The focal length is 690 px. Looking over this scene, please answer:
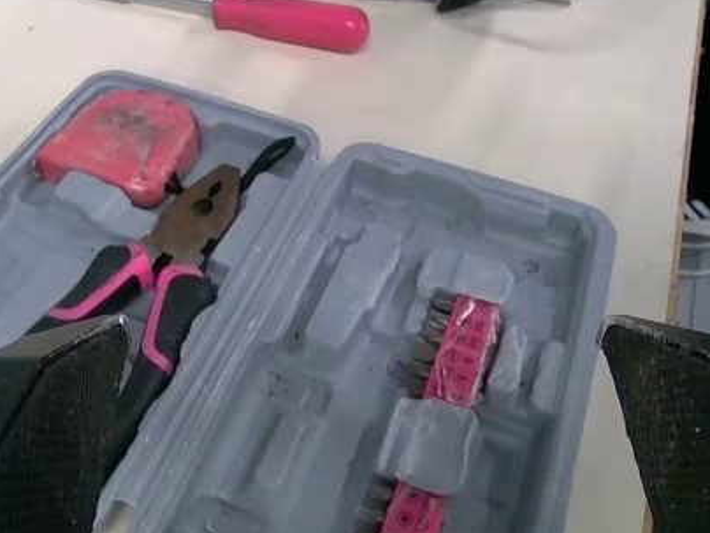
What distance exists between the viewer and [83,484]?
3.18 inches

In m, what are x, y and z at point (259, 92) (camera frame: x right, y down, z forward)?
(-0.050, -0.090, 0.360)

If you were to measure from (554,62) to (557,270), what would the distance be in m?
0.158

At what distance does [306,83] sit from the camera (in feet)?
1.207

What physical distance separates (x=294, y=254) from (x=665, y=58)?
26.7 cm

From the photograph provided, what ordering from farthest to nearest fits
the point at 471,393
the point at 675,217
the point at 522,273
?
the point at 675,217 → the point at 522,273 → the point at 471,393

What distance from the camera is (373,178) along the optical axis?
0.306 m

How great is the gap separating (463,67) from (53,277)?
243 millimetres

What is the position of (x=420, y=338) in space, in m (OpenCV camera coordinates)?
(0.024, 0.027, 0.260)

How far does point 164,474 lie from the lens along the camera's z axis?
21.1 cm

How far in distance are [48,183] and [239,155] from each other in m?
0.084

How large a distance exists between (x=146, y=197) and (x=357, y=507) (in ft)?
0.503

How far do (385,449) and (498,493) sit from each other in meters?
0.040

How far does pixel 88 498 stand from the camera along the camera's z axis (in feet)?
0.270

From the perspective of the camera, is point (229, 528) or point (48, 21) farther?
point (48, 21)

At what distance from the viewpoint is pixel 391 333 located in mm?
262

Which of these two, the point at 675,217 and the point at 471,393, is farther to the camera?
the point at 675,217

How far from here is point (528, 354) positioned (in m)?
0.261

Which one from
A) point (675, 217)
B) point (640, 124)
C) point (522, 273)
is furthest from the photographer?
point (640, 124)

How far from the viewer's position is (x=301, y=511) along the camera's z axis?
219 mm

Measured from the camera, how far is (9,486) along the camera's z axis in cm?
6.1

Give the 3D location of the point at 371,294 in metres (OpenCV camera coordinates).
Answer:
(0.006, 0.011, 0.265)
